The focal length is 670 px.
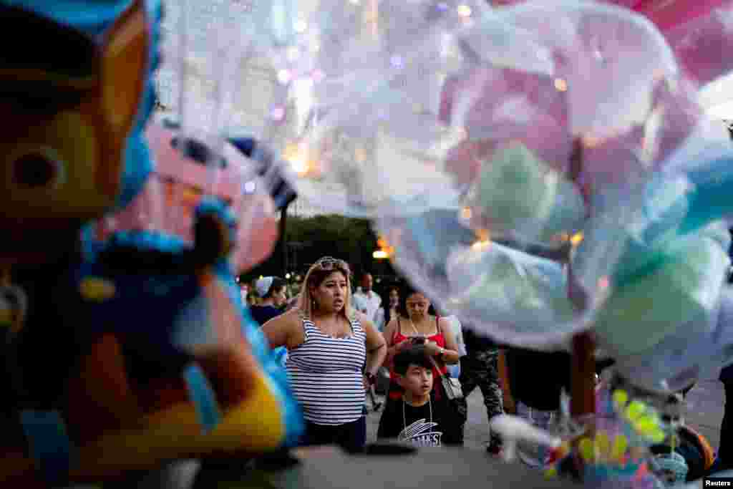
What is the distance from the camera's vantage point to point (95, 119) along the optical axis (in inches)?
30.6

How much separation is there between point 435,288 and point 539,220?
0.72 ft

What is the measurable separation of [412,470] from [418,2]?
32.3 inches

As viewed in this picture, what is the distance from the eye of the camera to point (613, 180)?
3.55 feet

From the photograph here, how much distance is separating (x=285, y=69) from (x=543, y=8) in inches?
15.4

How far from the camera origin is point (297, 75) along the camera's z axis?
1.05 m

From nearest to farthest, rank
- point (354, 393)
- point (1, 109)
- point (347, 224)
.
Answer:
point (1, 109) → point (354, 393) → point (347, 224)

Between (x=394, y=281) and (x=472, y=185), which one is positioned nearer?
(x=472, y=185)

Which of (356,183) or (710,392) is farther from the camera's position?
(710,392)

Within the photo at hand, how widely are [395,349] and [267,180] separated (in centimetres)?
191

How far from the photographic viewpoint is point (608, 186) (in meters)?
1.09

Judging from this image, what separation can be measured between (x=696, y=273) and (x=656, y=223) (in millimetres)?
127

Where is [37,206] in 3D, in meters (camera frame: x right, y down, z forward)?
(-0.37, -0.04, 0.75)

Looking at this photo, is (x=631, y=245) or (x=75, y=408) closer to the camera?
(x=75, y=408)

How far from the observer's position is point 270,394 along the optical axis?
3.00 ft

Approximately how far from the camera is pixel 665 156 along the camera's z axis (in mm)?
1040

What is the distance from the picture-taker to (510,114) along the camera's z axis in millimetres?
1133

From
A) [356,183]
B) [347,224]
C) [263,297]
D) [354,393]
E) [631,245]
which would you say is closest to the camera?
[631,245]

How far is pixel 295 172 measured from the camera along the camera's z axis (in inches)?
44.0

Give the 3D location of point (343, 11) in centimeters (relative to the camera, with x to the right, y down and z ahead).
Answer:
(-4, -40, 114)

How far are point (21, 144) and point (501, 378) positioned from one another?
6.18 feet

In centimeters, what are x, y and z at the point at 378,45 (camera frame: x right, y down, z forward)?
(2, -34, 113)

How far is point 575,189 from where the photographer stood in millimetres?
1140
